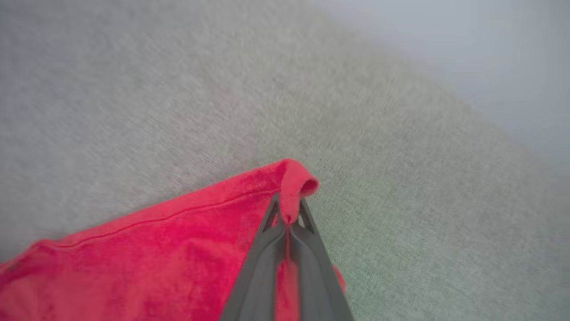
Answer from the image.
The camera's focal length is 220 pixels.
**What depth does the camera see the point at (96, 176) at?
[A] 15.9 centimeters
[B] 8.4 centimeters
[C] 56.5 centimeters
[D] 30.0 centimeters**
A

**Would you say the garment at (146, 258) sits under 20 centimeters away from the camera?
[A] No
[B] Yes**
B

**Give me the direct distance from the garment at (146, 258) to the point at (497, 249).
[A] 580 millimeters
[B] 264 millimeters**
B

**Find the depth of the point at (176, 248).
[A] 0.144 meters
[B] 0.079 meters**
A

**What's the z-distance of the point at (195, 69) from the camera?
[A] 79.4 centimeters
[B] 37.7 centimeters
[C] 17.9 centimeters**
C

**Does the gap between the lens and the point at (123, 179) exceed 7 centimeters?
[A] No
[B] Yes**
B

